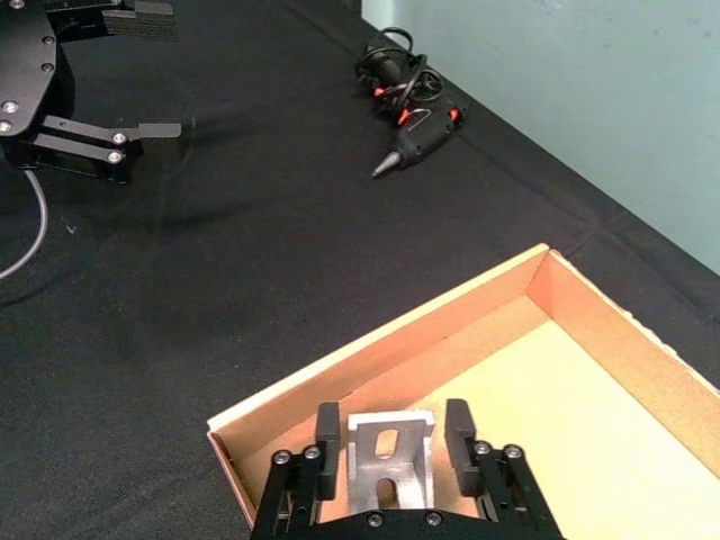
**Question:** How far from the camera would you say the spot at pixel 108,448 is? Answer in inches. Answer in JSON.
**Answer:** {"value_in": 7.9}

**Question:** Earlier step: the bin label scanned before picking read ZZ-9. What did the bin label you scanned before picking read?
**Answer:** ZZ-9

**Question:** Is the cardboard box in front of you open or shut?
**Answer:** Open

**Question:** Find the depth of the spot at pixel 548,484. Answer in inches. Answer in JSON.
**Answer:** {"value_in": 8.2}

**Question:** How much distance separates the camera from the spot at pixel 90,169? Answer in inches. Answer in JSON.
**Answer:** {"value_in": 7.8}

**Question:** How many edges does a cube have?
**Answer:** A cube has twelve edges.

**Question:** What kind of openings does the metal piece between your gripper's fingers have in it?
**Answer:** It has rounded, elongated slots cut through it.

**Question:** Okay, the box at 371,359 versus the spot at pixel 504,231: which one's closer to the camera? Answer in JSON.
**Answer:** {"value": "box at 371,359"}

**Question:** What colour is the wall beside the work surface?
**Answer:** Pale blue-green

